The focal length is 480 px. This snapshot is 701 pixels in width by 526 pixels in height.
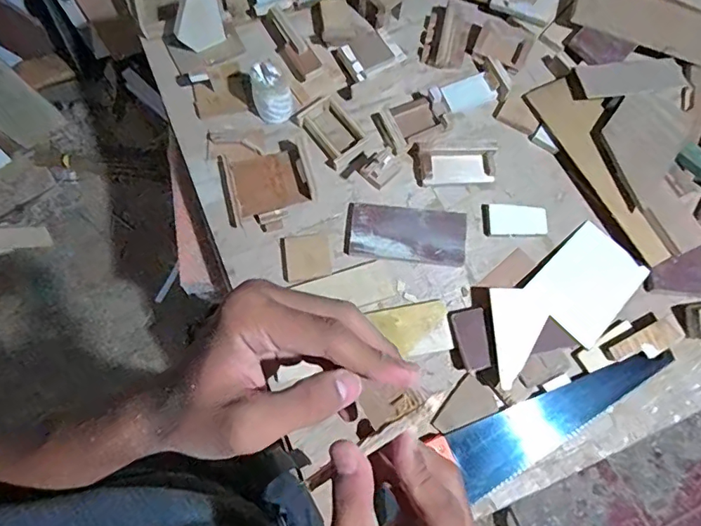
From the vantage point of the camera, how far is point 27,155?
1.699 metres

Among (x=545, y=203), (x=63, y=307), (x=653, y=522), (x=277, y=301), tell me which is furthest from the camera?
(x=63, y=307)

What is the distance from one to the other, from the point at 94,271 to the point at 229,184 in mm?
1023

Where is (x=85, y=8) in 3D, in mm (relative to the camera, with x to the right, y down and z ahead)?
(-867, -833, 1586)

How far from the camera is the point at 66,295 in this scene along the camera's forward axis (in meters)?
1.576

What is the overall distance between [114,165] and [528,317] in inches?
61.22

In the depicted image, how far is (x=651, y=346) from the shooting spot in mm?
761

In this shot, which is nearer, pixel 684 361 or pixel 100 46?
pixel 684 361

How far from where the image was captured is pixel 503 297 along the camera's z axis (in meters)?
0.782

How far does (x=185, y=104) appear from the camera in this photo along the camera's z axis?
904mm

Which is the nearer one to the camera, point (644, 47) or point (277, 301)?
point (277, 301)

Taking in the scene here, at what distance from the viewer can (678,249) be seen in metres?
0.798

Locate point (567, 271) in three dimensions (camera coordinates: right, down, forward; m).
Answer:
(0.364, 0.014, 0.815)

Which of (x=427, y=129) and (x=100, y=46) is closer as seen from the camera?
(x=427, y=129)

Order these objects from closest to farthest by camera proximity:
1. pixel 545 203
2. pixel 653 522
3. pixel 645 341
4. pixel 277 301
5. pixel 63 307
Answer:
pixel 277 301 → pixel 645 341 → pixel 545 203 → pixel 653 522 → pixel 63 307

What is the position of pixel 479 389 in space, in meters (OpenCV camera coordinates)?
(0.204, 0.200, 0.769)

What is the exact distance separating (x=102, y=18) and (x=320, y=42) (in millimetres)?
1075

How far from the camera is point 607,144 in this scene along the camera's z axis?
33.55 inches

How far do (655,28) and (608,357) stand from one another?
0.627 meters

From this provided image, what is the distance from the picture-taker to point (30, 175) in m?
1.677

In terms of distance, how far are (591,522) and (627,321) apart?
29.55 inches

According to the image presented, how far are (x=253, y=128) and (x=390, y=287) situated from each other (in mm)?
391

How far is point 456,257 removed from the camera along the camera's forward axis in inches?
31.98
